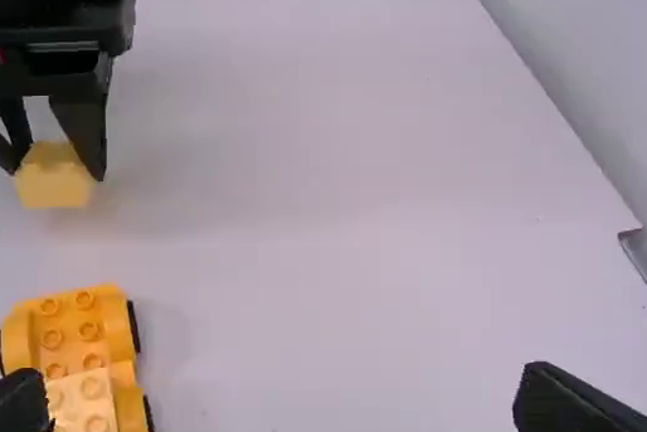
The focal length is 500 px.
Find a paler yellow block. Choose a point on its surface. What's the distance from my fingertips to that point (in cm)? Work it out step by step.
Where the fingertips would meet: pixel (284, 393), depth: about 9.5 cm
Paler yellow block: pixel (50, 178), depth: about 25.2 cm
Forward = object depth - fingertip depth = 25.2 - 9.5 = 15.7 cm
Right of the fingertips: about -11.9 cm
Down from the fingertips: about -5.2 cm
Straight-line distance = sqrt(forward^2 + right^2 + down^2) = sqrt(15.7^2 + (-11.9)^2 + (-5.2)^2) = 20.4 cm
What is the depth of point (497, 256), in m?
0.327
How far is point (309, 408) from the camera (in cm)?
25.3
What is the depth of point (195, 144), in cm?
33.3
